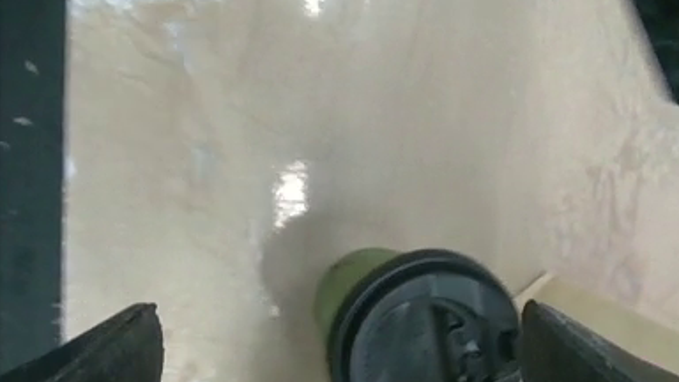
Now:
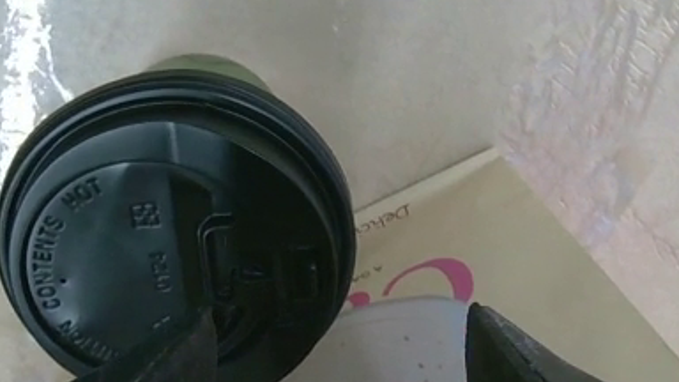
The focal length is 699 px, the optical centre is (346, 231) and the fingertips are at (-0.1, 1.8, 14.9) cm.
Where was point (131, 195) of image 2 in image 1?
[412, 319]
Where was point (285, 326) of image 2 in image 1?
[501, 381]
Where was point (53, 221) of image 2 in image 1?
[374, 342]
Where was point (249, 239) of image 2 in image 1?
[472, 334]
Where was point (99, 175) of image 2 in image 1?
[396, 311]
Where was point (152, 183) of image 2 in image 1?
[422, 310]
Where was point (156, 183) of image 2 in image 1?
[424, 310]
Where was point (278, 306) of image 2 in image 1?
[495, 369]
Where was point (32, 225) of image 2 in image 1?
[363, 346]
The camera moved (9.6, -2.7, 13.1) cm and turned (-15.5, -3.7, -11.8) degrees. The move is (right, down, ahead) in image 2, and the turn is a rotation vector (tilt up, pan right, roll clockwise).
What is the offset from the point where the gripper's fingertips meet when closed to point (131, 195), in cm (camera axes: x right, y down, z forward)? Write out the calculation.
In image 1: (412, 319)
Lens distortion: small
Corrected for the turn = (412, 319) rotated by (15.5, 3.7, 11.8) degrees = (458, 146)
Parallax in x = 458 - 131 = 327 px
Pixels from centre = 458 - 346 = 112 px
Depth = (focal length * move right - pixels from centre * move ahead) / parallax = (699 * 9.6 - 112 * 13.1) / 327 = (6710.4 - 1467.2) / 327 = 5243.2 / 327 = 16.0 cm
Right of the camera = (x - centre x) * depth / focal length = (131 - 346) * 16.0 / 699 = -4.9 cm
Down from the camera = (y - centre y) * depth / focal length = (195 - 231) * 16.0 / 699 = -0.8 cm
Offset = (right, down, depth) - fingertips = (-4.9, -0.8, 16.0) - (-0.1, 1.8, 14.9) = (-4.8, -2.6, 1.1) cm
If I closed now, would that point be between the fingertips? no
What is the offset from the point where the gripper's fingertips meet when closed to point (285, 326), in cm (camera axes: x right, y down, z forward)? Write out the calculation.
In image 1: (501, 381)
Lens distortion: small
Corrected for the turn = (501, 381) rotated by (15.5, 3.7, 11.8) degrees = (530, 224)
Parallax in x = 530 - 285 = 245 px
Pixels from centre = 530 - 346 = 184 px
Depth = (focal length * move right - pixels from centre * move ahead) / parallax = (699 * 9.6 - 184 * 13.1) / 245 = (6710.4 - 2410.4) / 245 = 4300 / 245 = 17.6 cm
Right of the camera = (x - centre x) * depth / focal length = (285 - 346) * 17.6 / 699 = -1.5 cm
Down from the camera = (y - centre y) * depth / focal length = (326 - 231) * 17.6 / 699 = 2.4 cm
Offset = (right, down, depth) - fingertips = (-1.5, 2.4, 17.6) - (-0.1, 1.8, 14.9) = (-1.4, 0.6, 2.7) cm
If I closed now, would that point be between the fingertips? no
